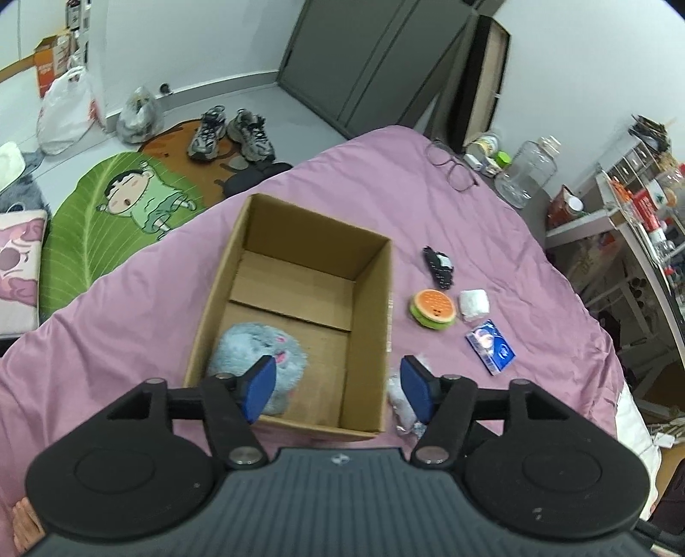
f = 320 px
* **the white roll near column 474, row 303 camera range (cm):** 44
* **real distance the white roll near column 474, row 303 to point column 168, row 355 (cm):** 40
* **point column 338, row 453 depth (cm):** 6
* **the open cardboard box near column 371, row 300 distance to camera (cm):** 34
